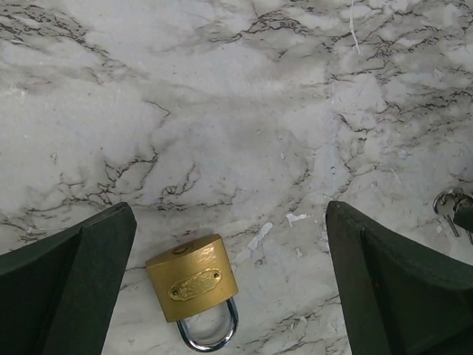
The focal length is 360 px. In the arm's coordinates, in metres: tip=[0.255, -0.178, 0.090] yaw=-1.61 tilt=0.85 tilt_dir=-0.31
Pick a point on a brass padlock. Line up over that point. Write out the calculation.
Brass padlock: at (192, 277)
Spot straight below the gripper: (197, 186)
Error right in the picture ~ -0.006 m
Error up in the picture ~ -0.052 m
Picture right, in the arm's axes = (cos(yaw), sin(yaw)) = (cos(-1.61), sin(-1.61)) = (-0.039, -0.999)
Picture up, in the arm's axes = (-sin(yaw), cos(yaw)) = (0.999, -0.039)
Move = error right * picture right + error up * picture up = -0.006 * (-0.039, -0.999) + (-0.052) * (0.999, -0.039) = (-0.052, 0.008) m
New position = tip + move = (0.255, -0.178) + (-0.052, 0.008) = (0.203, -0.170) m
Length of the move = sqrt((-0.052)**2 + 0.008**2) = 0.053 m
Lined up already (within 0.02 m)? 0.053 >= 0.02, so no
